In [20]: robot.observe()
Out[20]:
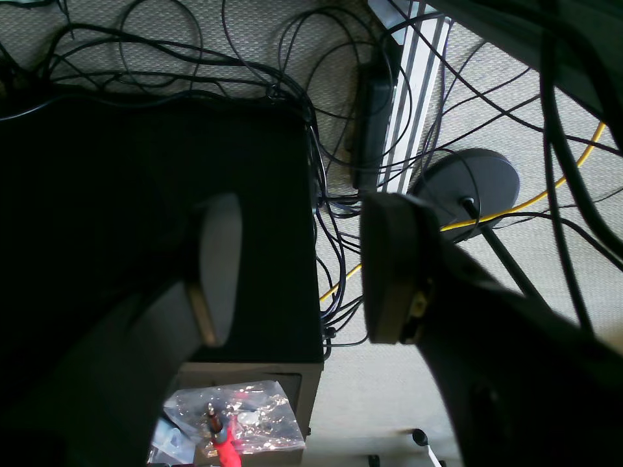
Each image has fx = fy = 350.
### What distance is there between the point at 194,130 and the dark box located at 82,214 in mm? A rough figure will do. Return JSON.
{"estimate_mm": 205}

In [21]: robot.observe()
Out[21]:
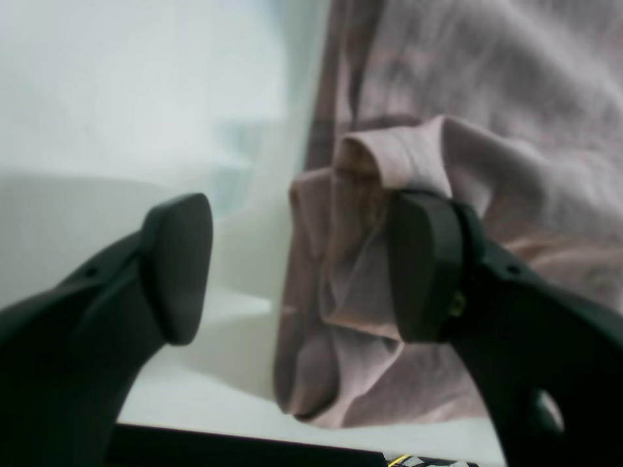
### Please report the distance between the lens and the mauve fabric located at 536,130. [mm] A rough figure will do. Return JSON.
{"estimate_mm": 131}

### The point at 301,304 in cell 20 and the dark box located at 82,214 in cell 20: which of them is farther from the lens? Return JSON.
{"estimate": "dark box located at 82,214 in cell 20"}

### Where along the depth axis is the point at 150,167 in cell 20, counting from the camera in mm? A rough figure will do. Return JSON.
{"estimate_mm": 414}

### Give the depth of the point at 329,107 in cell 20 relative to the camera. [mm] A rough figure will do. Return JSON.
{"estimate_mm": 607}

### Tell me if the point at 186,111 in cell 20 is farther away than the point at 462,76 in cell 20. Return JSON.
{"estimate": false}

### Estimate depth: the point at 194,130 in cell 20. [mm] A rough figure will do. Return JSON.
{"estimate_mm": 494}

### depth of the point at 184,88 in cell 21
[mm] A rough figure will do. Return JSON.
{"estimate_mm": 118}

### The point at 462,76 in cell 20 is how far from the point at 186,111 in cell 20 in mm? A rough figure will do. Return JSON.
{"estimate_mm": 476}

